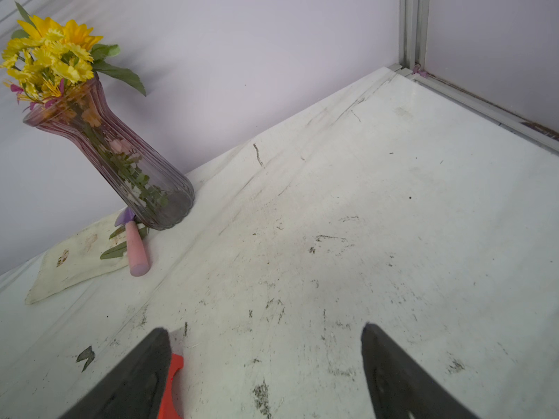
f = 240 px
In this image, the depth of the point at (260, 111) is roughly 45.3 centimeters.
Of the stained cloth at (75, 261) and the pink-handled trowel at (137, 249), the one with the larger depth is the stained cloth.
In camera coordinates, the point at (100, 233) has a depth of 43.6 centimeters.
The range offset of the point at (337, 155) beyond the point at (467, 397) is 17.8 centimeters.
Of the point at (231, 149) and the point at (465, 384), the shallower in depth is the point at (465, 384).
